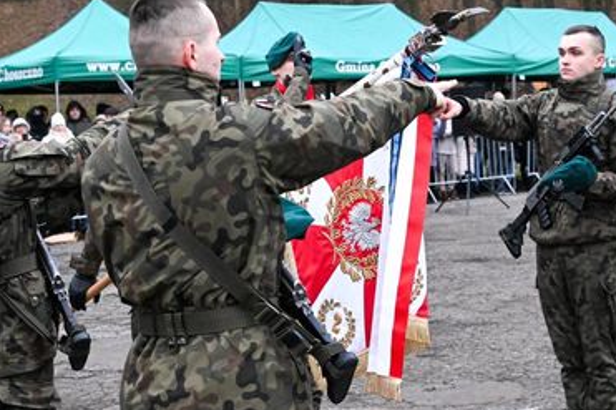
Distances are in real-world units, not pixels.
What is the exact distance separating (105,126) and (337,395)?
1.64m

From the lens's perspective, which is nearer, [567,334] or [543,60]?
[567,334]

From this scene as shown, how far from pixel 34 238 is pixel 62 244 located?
1145 cm

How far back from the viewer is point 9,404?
14.0 ft

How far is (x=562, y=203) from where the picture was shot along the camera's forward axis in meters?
5.23

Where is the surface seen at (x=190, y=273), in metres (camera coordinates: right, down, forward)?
(-0.32, 0.19, 3.13)

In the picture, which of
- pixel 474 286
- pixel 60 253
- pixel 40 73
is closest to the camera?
pixel 474 286

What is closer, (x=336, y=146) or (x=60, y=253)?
(x=336, y=146)

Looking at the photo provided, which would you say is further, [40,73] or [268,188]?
[40,73]

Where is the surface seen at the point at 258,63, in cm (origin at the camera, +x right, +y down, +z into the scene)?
(-80, -229, 1821)

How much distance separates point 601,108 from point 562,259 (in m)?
0.75

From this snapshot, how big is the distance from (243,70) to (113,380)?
424 inches

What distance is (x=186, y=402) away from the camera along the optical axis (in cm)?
316

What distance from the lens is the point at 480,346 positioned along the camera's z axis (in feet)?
27.4

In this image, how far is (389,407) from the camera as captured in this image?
6827 millimetres

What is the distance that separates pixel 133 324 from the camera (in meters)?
3.40

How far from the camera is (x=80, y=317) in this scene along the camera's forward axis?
1025 centimetres

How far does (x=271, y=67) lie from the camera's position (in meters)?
6.11

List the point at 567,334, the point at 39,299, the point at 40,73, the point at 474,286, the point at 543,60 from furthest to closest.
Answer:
the point at 543,60 > the point at 40,73 > the point at 474,286 > the point at 567,334 > the point at 39,299

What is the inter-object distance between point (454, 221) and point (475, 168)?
3608 millimetres

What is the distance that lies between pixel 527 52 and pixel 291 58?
16.6 meters

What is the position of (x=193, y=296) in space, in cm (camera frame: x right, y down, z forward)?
(-32, 25, 315)

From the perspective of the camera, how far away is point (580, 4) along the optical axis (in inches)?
1516
